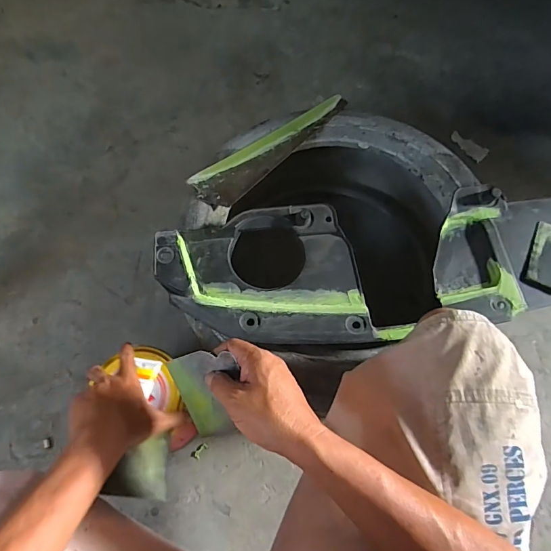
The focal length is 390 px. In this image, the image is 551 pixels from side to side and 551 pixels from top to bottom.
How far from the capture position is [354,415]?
0.462m

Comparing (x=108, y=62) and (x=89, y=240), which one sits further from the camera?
(x=108, y=62)

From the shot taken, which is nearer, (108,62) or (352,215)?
(352,215)

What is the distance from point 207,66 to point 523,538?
1246 millimetres

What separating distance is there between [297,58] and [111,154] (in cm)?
61.0

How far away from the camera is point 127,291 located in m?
0.826

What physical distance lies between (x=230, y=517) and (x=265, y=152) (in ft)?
2.095

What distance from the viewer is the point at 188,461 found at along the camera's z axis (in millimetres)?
697

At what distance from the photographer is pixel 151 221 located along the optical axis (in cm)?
88.4

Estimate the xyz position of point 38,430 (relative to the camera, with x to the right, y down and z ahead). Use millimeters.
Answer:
(-439, 288, 718)

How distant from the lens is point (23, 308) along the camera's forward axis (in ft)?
2.580

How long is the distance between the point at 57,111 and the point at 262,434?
1.017m

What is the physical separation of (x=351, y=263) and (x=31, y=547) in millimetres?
516

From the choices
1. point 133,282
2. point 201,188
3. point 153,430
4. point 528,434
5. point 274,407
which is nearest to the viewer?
point 274,407

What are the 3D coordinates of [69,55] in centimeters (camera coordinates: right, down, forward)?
(-57.8, -61.5, 109.3)

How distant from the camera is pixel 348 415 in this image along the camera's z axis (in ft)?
1.535

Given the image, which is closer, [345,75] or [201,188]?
[201,188]

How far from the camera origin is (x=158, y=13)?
119.0 centimetres

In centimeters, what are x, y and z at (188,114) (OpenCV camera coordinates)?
(-23.3, -43.0, 105.0)

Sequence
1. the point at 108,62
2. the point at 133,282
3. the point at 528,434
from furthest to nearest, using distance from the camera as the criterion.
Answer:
the point at 108,62 > the point at 133,282 > the point at 528,434

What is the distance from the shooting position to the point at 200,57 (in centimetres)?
116.3

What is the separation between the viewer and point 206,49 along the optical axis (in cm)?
117.1

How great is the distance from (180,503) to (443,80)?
1.275 meters
